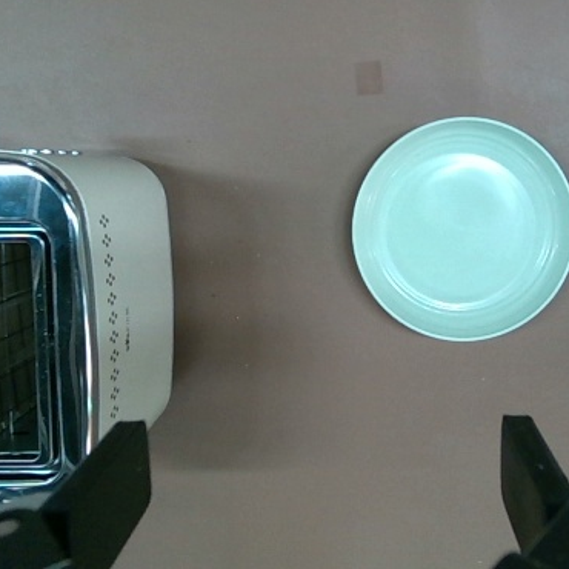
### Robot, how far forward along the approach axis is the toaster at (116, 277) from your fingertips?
0.243 metres

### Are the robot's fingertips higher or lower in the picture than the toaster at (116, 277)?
lower

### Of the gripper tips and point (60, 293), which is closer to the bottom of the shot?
the gripper tips

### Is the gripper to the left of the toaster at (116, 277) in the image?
no

